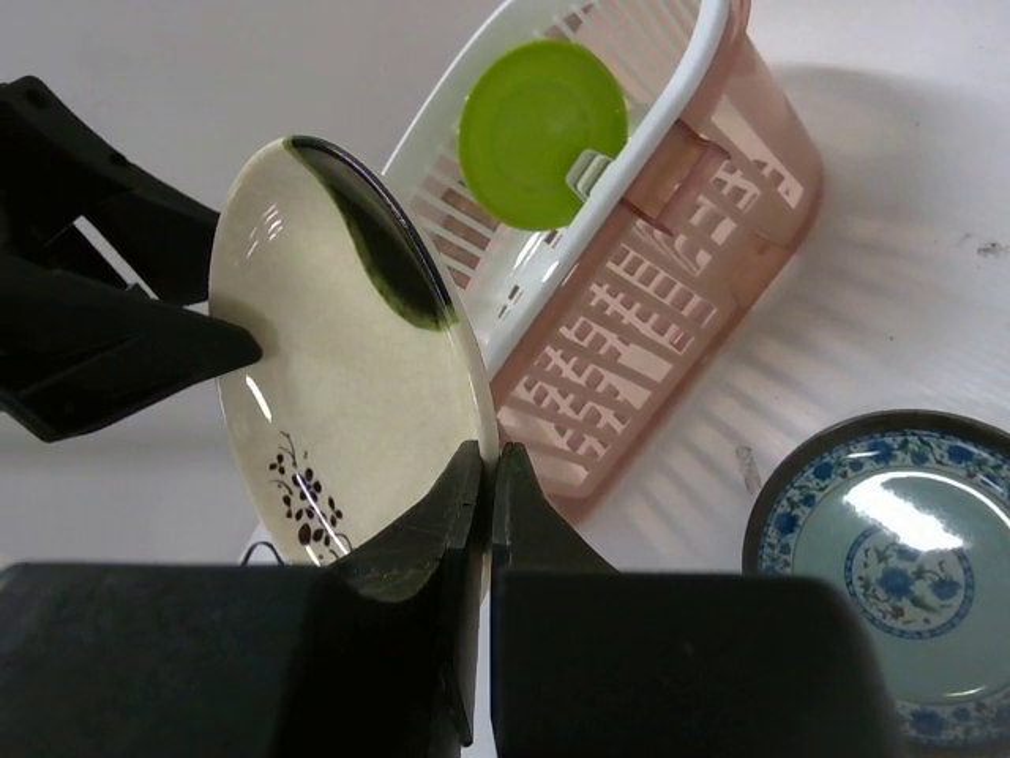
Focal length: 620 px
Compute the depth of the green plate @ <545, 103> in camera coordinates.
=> 49.8 centimetres
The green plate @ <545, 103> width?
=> 14.5 centimetres
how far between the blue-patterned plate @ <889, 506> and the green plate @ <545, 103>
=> 38.1 centimetres
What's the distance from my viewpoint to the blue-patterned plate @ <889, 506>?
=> 30.2 centimetres
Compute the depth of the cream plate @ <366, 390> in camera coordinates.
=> 19.4 centimetres
